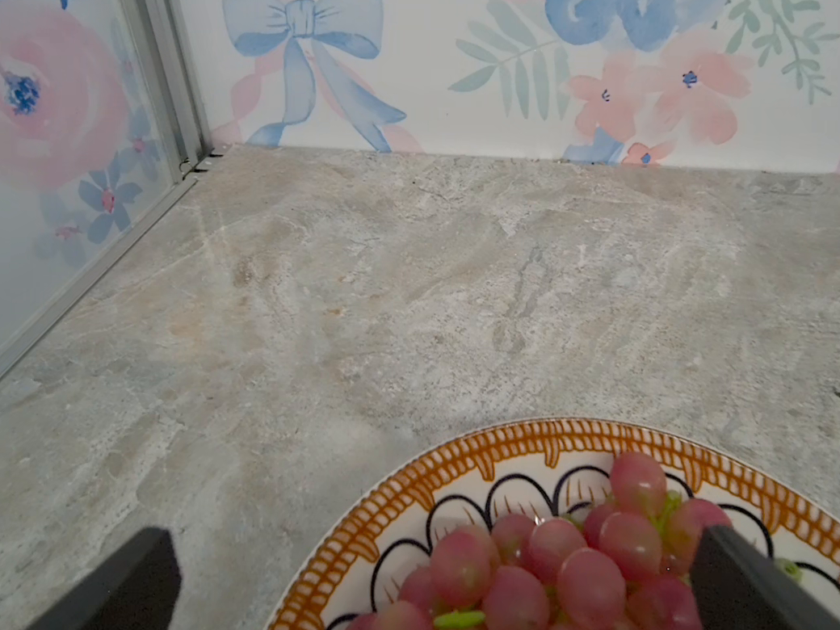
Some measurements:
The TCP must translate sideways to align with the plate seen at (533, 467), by 3.3cm to the right.
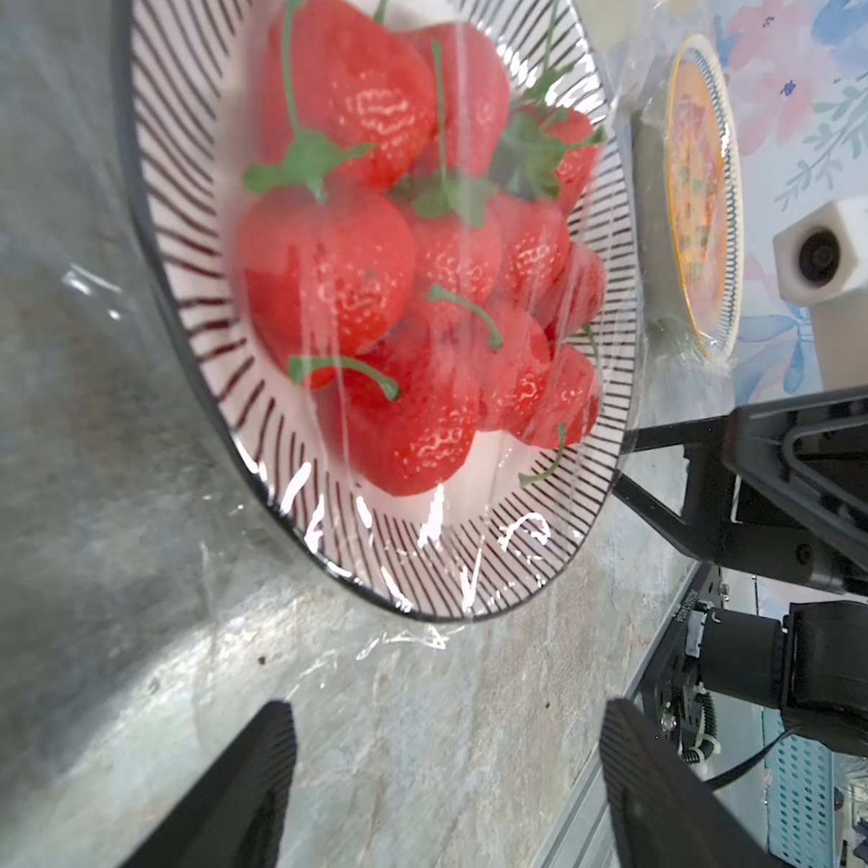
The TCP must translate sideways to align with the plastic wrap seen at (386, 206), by 1.4cm to the left.
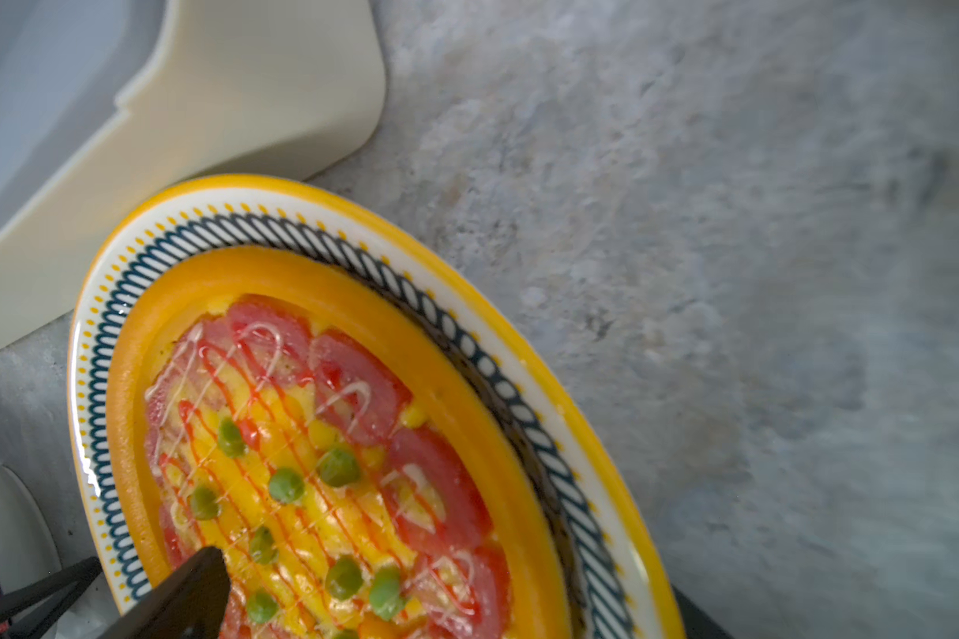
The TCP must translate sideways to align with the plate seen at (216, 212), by 4.5cm to the left.
